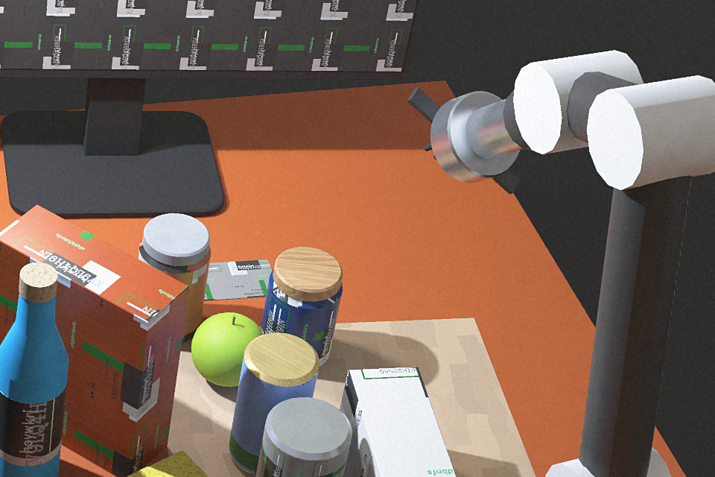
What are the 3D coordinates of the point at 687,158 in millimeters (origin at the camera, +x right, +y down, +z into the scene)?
(247, -60, 1491)

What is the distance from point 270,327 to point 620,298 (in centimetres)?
42.5

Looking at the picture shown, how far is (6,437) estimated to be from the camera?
1.679m

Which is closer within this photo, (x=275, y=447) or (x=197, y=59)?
(x=275, y=447)

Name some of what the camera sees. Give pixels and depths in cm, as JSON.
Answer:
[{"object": "card", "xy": [237, 279], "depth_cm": 198.1}, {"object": "jar", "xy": [304, 297], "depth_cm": 183.1}]

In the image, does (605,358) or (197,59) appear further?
(197,59)

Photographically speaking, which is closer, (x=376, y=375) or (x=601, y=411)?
(x=601, y=411)

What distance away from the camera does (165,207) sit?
203.5cm

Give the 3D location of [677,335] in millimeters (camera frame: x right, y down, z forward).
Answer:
(503, 153, 3141)

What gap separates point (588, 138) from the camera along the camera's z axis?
153.2 centimetres

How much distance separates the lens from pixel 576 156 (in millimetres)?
3465

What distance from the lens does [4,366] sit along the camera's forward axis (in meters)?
1.637

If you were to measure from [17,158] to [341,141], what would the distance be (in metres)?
0.357

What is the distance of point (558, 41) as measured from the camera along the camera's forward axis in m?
3.734

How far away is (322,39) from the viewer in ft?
6.662

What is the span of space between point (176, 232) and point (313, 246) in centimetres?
23.3

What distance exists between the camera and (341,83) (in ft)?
11.543

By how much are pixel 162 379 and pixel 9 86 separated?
68.53 inches
